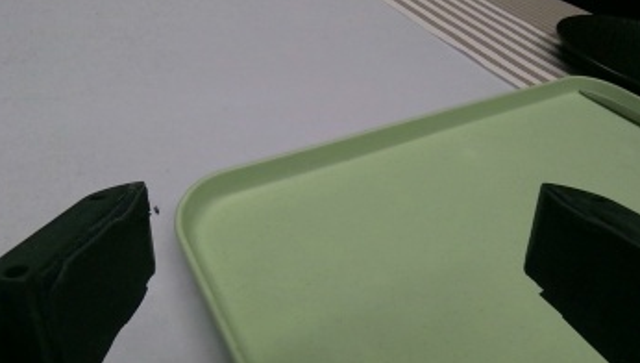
What distance is the spot at (204, 106) from the camera at? Report lengths in metres.
~0.27 m
Does the camera see the spot at (104, 243) at a greater distance than the spot at (276, 139)? Yes or no?
no
Which object, the spot at (615, 347) or the spot at (139, 4), has more distance to the camera?
the spot at (139, 4)
Quick one: depth of the spot at (208, 237)? Report lengths in metres.
~0.19 m
Find the real distance, not the image one, between the spot at (160, 136) and the spot at (276, 139). Report lengths in metres.
~0.07 m
Where along the depth axis is the spot at (160, 136), counting from the camera? Report lengths in metres.
~0.24 m
